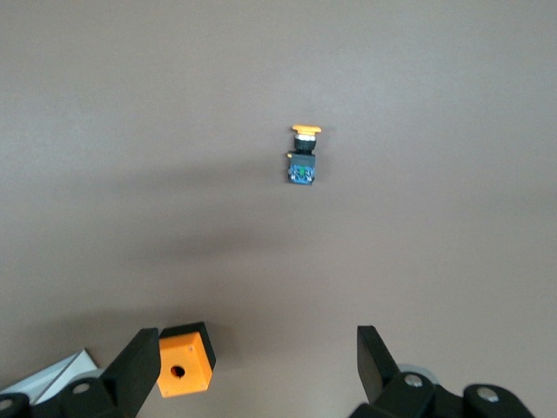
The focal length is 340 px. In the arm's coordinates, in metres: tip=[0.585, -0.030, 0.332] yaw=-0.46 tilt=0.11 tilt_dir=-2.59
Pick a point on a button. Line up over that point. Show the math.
Button: pixel (304, 157)
Spot straight below the gripper: (284, 203)
Gap right in the image ≈ 0.028 m
Gap up in the image ≈ 0.067 m
Image right, in the arm's axes = (cos(yaw), sin(yaw)) = (cos(-0.46), sin(-0.46)) = (0.896, -0.444)
Image up, in the arm's axes = (-sin(yaw), cos(yaw)) = (0.444, 0.896)
Move = gap right × image right + gap up × image up = 0.028 × (0.896, -0.444) + 0.067 × (0.444, 0.896) = (0.055, 0.048) m
New position = tip + move = (0.585, -0.030) + (0.055, 0.048) = (0.640, 0.018) m
Distance to move = √(0.055² + 0.048²) = 0.073 m
Lined up before the move (within 0.02 m)? 0.073 ≥ 0.02, so no
